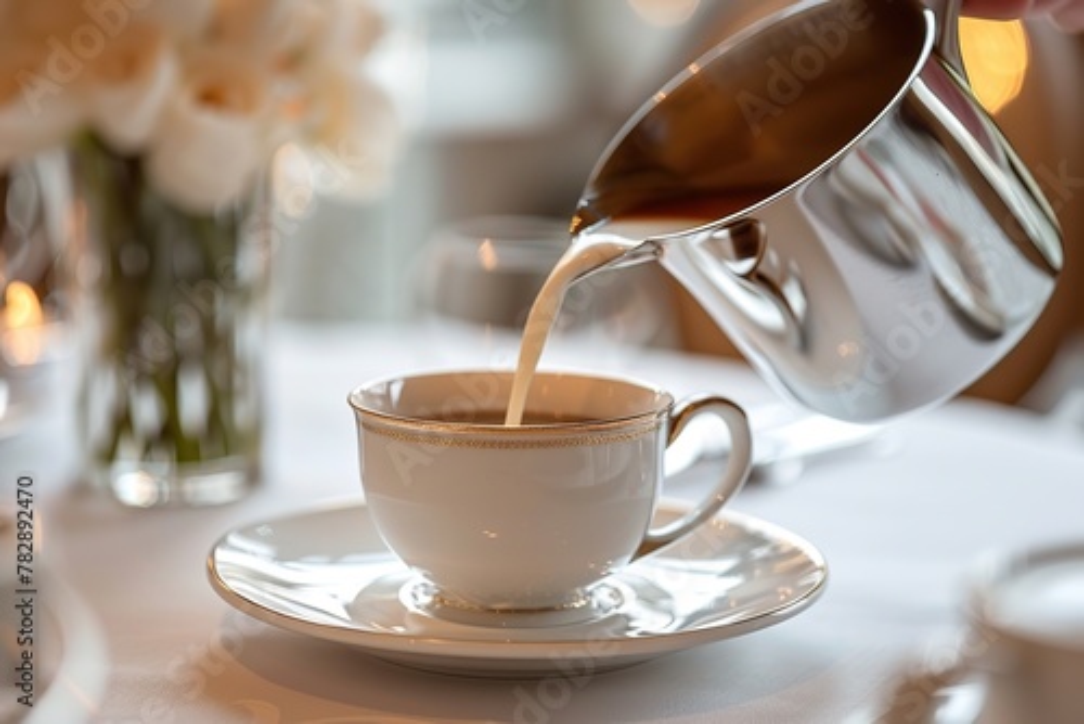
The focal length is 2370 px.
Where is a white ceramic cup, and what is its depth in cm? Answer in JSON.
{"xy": [527, 480], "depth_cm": 61.3}
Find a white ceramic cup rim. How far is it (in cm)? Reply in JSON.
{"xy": [504, 378], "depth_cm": 68.6}
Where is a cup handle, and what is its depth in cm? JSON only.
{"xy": [727, 475], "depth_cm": 66.1}
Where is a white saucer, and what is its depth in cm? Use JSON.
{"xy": [417, 634], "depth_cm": 59.5}
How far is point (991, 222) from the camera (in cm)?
65.6
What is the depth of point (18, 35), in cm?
75.7
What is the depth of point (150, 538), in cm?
74.5
